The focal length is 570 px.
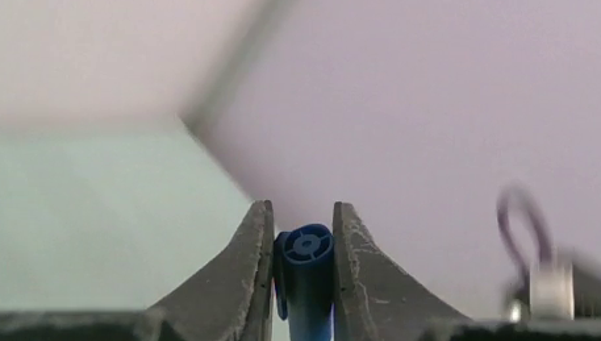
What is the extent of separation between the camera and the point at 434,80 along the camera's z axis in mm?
758

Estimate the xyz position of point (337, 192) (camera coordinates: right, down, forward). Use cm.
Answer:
(5.6, 3.3, 84.8)

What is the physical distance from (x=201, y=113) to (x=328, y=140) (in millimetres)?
227

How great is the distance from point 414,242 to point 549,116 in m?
0.25

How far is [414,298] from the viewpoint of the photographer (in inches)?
3.37

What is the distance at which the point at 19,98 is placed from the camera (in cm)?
64.6

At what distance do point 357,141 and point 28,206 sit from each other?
1.434ft

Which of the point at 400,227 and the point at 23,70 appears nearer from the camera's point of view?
the point at 23,70

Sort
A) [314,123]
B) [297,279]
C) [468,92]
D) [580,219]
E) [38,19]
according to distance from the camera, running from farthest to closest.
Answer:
[314,123] > [468,92] > [580,219] > [38,19] > [297,279]

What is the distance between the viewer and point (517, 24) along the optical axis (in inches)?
27.42

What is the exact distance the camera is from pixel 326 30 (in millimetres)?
832

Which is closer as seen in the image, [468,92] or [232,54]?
[468,92]

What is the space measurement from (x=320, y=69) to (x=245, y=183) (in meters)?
0.23

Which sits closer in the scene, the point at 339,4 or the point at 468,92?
the point at 468,92

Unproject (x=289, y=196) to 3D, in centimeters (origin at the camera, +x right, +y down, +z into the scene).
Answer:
(-1.6, 4.0, 89.0)

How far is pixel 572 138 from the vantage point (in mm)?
678

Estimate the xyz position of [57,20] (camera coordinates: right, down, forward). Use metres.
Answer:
(-0.261, -0.161, 0.606)

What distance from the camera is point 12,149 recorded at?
66.2 cm

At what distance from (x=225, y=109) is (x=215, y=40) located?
5.57 inches

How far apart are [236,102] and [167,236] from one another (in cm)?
30.2

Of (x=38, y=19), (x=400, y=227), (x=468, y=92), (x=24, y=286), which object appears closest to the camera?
(x=24, y=286)

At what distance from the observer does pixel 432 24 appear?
752mm

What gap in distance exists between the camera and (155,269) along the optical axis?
0.65 m
